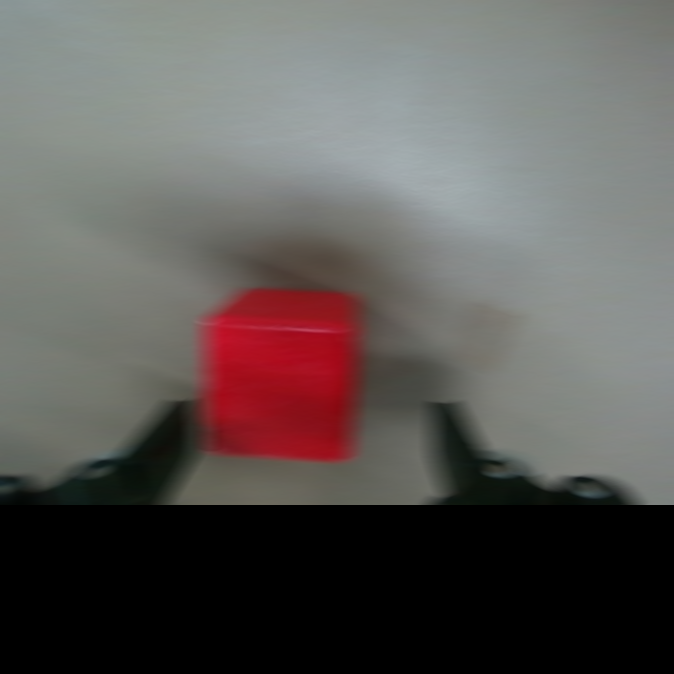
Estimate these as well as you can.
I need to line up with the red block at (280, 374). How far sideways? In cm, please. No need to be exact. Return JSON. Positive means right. {"right_cm": -1}
